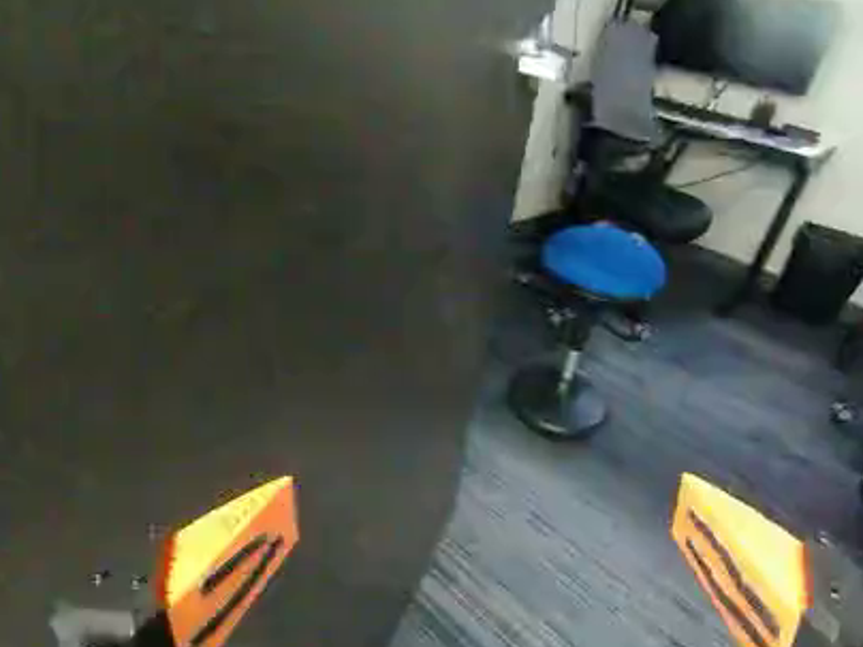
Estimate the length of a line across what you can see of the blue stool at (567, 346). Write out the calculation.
Real span ≈ 60.7 cm
Edge pixels: (533, 428), (618, 230)
Apparent span = √((618 − 533)² + (428 − 230)²) = 215 px
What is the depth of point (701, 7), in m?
2.345
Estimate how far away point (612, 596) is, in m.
1.148
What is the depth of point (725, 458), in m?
1.598
